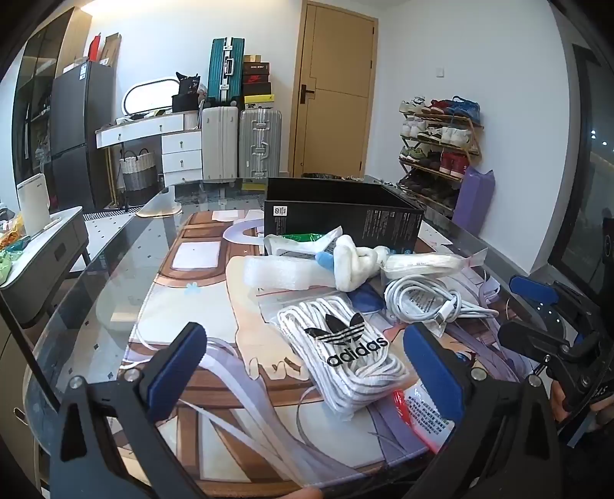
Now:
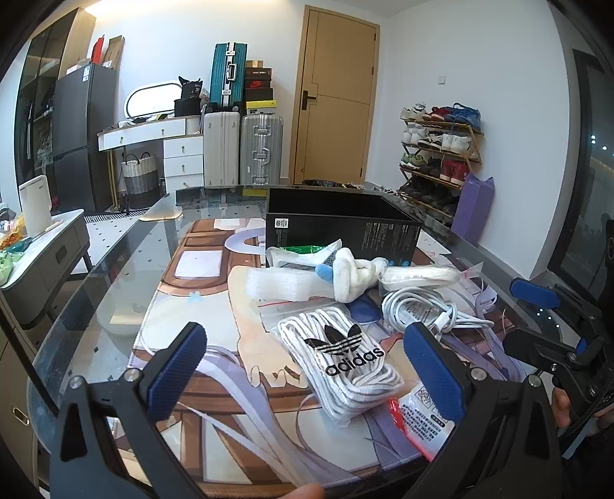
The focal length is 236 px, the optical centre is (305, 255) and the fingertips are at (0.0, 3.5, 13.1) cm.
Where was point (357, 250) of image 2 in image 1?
[357, 238]
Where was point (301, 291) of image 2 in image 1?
[301, 280]
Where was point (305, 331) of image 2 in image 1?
[305, 320]
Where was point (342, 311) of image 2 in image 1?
[344, 300]
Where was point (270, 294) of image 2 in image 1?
[269, 283]
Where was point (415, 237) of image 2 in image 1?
[417, 225]
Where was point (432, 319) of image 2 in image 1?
[436, 308]
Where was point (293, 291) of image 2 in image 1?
[292, 280]
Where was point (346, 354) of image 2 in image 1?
[348, 343]
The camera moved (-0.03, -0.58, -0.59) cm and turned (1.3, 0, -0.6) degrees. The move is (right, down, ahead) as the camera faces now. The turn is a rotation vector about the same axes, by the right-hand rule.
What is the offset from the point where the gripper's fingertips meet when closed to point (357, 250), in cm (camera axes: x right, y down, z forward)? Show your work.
In image 1: (357, 238)
Lens distortion: small
Corrected for the turn = (357, 238) rotated by (-1.3, 0, 0.6) degrees = (357, 244)
Parallax in y = 244 − 250 = -6 px, too small to triangulate
Depth ≈ 24.1 cm
Right of the camera = (x − centre x) × depth ÷ focal length = (357 − 305) × 24.1 ÷ 236 = 5.3 cm
Down from the camera = (y − centre y) × depth ÷ focal length = (250 − 255) × 24.1 ÷ 236 = -0.5 cm
Offset = (right, down, depth) − fingertips = (5.3, -0.5, 24.1) − (0.0, 3.5, 13.1) = (5.3, -4.0, 11.0) cm
Would closing now pinch that exact spot? no
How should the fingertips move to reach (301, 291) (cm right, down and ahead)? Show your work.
In image 1: (301, 280)
Lens distortion: small
Corrected for the turn = (301, 280) rotated by (-1.3, 0, 0.6) degrees = (301, 285)
Parallax in y = 285 − 291 = -6 px, too small to triangulate
Depth ≈ 18.8 cm
Right of the camera = (x − centre x) × depth ÷ focal length = (301 − 305) × 18.8 ÷ 236 = -0.3 cm
Down from the camera = (y − centre y) × depth ÷ focal length = (291 − 255) × 18.8 ÷ 236 = 2.9 cm
Offset = (right, down, depth) − fingertips = (-0.3, 2.9, 18.8) − (0.0, 3.5, 13.1) = (-0.3, -0.6, 5.7) cm
Would closing now pinch that exact spot? no
